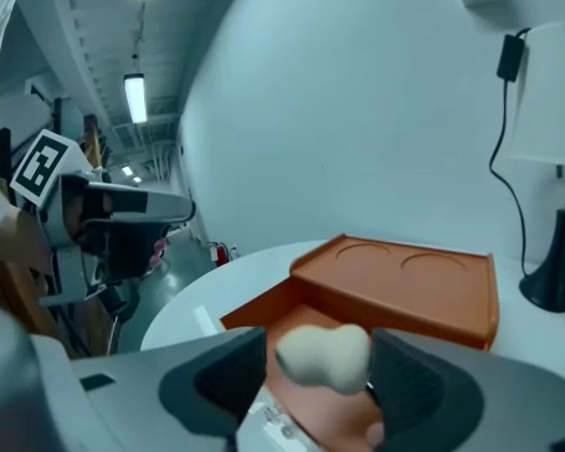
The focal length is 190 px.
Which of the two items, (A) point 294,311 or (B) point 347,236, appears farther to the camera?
(B) point 347,236

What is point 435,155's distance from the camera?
0.305 meters

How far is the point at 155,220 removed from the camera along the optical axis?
0.547 ft

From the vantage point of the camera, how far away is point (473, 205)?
0.260 metres

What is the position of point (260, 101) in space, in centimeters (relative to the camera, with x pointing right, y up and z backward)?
(-11.8, 57.0, -78.7)

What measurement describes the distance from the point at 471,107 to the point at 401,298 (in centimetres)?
39.0

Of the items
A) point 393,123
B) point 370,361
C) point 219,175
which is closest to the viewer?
point 370,361

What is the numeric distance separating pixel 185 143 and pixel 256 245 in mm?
2268

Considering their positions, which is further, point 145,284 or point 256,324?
point 145,284

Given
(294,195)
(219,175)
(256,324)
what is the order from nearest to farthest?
(256,324), (294,195), (219,175)

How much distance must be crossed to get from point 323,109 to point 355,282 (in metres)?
0.533

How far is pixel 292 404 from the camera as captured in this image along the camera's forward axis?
13.5cm

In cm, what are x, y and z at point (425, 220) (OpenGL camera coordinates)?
(33.0, 1.6, -36.0)

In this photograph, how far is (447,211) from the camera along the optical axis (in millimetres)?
311

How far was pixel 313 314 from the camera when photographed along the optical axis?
0.810 feet

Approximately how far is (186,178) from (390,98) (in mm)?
3544

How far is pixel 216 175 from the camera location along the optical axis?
5.287ft

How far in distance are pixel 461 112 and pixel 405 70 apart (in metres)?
0.160

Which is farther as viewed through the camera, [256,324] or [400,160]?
[400,160]

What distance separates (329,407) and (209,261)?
9.810 feet

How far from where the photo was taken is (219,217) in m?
1.933

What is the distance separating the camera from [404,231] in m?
0.413

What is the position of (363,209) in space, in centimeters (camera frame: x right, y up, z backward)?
(23.0, 5.0, -50.4)
